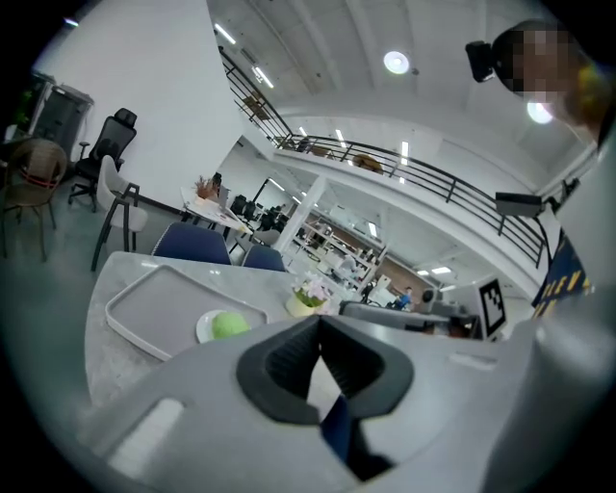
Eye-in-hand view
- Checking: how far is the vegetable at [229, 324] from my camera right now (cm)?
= 27.7
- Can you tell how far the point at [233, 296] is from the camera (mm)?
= 480
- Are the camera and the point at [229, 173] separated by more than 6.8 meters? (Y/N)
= N
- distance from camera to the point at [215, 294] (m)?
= 0.400
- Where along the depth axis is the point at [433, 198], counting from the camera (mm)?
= 2176
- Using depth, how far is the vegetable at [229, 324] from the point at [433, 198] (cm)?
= 323.5
